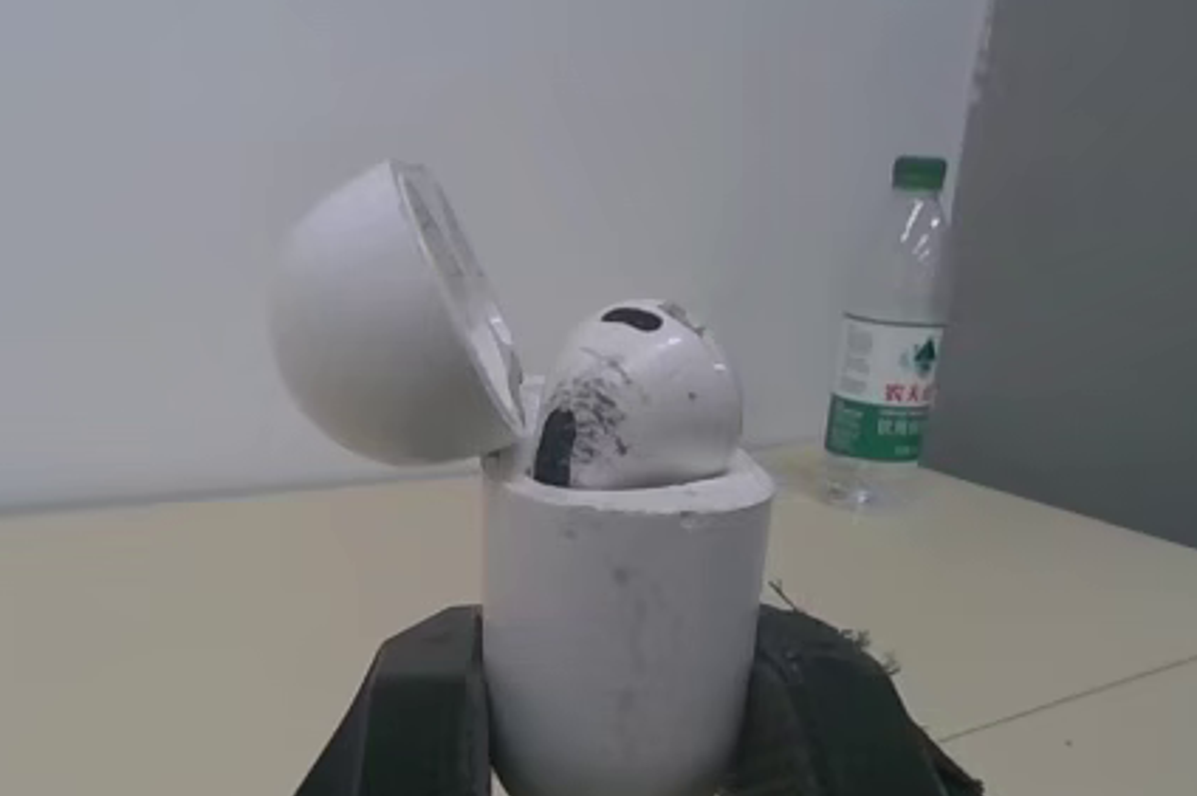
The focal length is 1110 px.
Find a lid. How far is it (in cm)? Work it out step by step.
Location: (393, 351)
Endpoints: (320, 200), (449, 458)
Apparent span = sqrt((449 - 320)^2 + (458 - 200)^2) = 288 px
Actual span: about 1.9 cm
Distance = focal length * actual span / apparent span = 1110 * 1.9 / 288 = 7.3 cm
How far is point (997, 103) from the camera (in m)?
0.858
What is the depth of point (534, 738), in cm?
7.9
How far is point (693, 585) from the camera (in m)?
0.075
